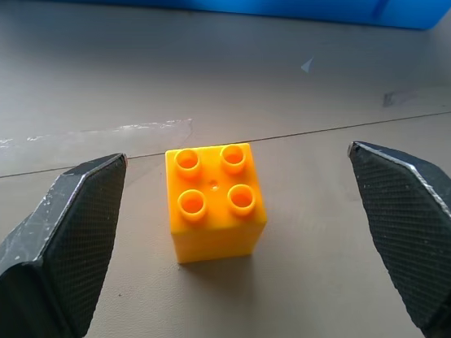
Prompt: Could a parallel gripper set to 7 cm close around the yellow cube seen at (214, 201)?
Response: yes

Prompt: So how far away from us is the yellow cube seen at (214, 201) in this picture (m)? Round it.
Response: About 0.10 m.

